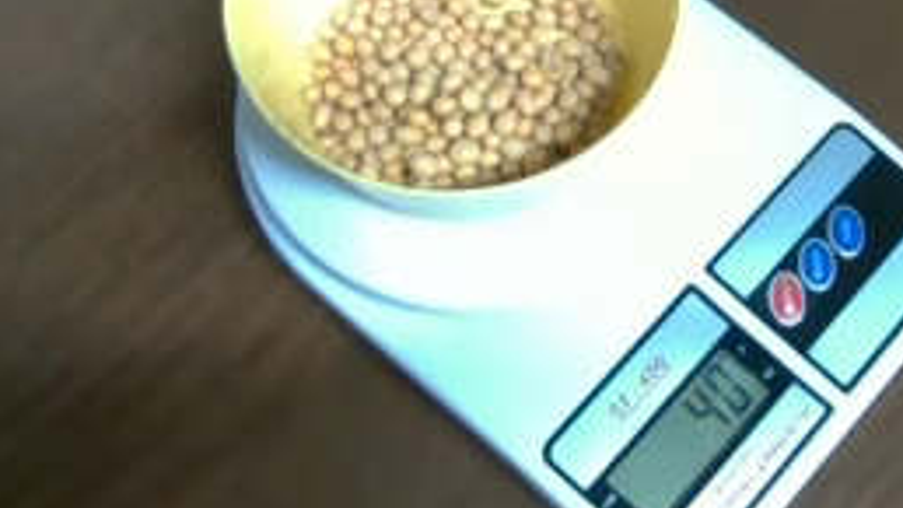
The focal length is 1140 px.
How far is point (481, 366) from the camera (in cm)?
32.3
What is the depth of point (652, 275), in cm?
33.3
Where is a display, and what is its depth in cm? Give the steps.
Position in the image: (691, 436)
Edge pixels: (630, 506), (748, 367)
Apparent size = sqrt((748 - 630)**2 + (506 - 367)**2) = 182 px
True size ~ 5.3 cm
Depth = focal length * true size / apparent size = 1140 * 5.3 / 182 = 33.2 cm
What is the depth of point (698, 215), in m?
0.339
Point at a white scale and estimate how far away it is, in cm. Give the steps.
Position in the image: (659, 331)
Edge pixels: (433, 393), (743, 32)
Apparent size = sqrt((743 - 433)**2 + (393 - 32)**2) = 476 px
True size ~ 15.0 cm
Depth = focal length * true size / apparent size = 1140 * 15.0 / 476 = 35.9 cm
